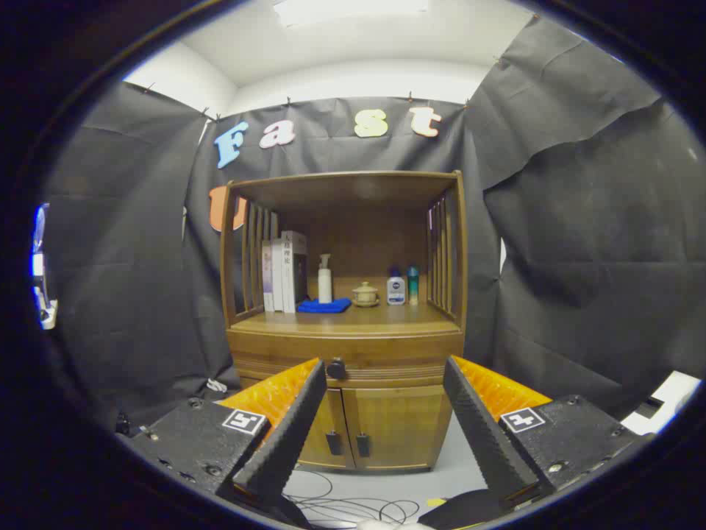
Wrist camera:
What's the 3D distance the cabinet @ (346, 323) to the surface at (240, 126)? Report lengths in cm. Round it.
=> 159 centimeters.
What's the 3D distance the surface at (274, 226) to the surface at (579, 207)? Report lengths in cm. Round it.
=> 104 centimeters.
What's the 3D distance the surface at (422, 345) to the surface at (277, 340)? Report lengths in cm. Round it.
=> 32 centimeters.
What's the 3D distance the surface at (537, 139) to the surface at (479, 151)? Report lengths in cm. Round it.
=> 53 centimeters.
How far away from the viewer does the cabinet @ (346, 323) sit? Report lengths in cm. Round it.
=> 57 centimeters.
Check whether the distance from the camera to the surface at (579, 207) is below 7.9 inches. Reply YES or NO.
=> NO.
